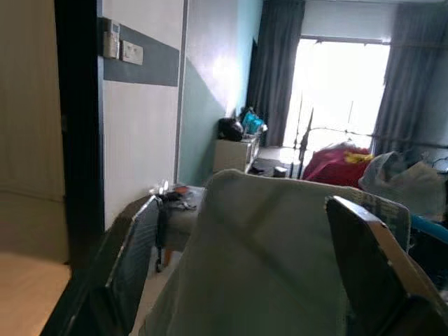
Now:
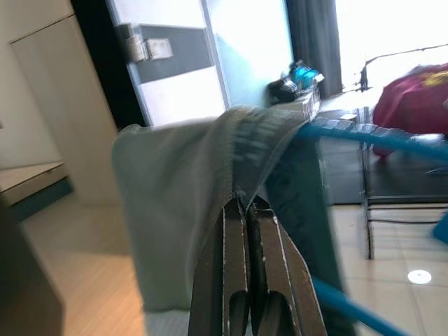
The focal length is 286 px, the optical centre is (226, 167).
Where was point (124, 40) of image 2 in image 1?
[101, 33]
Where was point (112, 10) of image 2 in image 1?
[98, 1]
